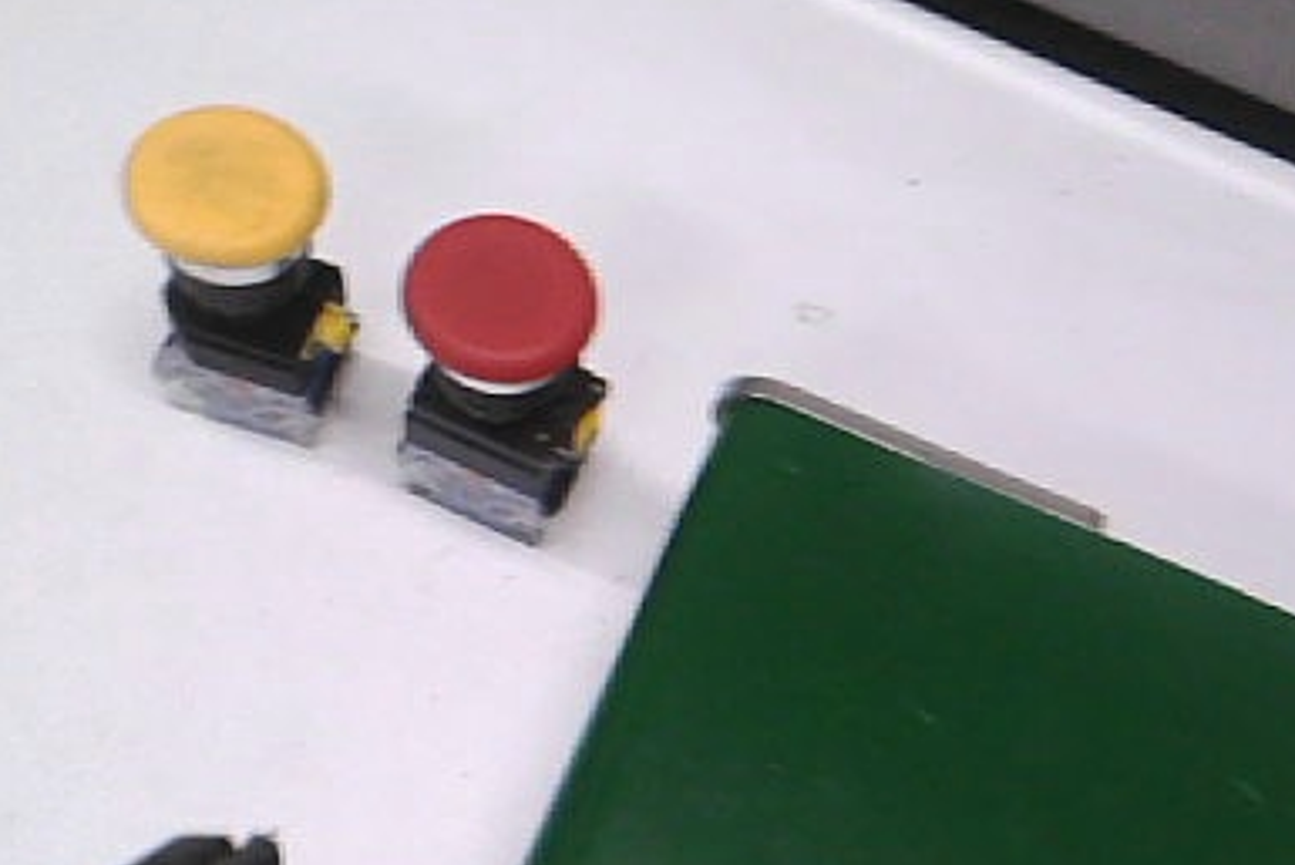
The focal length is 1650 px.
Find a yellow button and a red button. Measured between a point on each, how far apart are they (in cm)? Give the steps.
Yellow button: pixel (227, 190), depth ≈ 32.3 cm
Red button: pixel (496, 291), depth ≈ 32.4 cm
Difference across the image ≈ 5.5 cm
Depth difference = 32.4 - 32.3 = 0.1 cm
Distance = √(difference across the image² + depth difference²) = √(5.5² + 0.1²) = 5.5 cm
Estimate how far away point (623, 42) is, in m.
0.451
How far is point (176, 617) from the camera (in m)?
0.357
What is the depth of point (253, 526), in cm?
37.0
